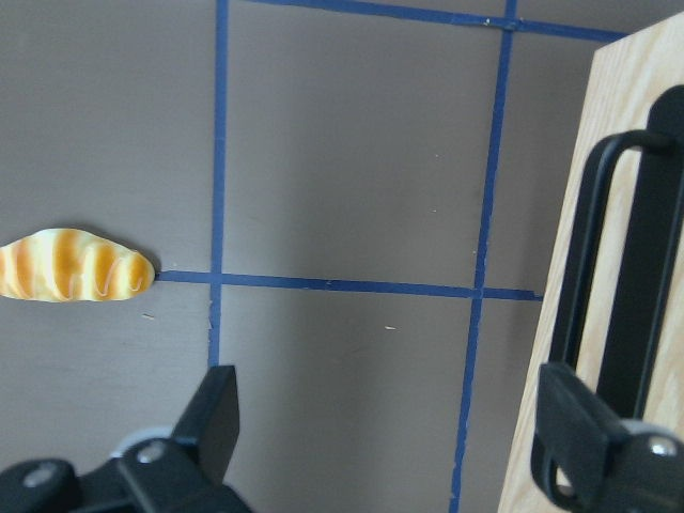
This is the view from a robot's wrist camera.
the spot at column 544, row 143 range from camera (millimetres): 450
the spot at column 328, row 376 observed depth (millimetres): 469
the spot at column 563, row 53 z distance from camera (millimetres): 439
